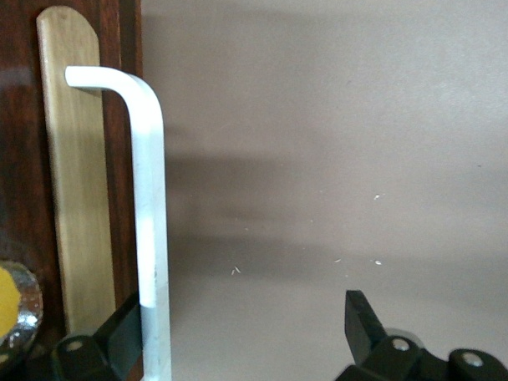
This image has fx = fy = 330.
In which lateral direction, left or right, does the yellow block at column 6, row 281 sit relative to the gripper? It's left for the yellow block at column 6, row 281.
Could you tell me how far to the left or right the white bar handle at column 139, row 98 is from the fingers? Around 3.8 centimeters left.
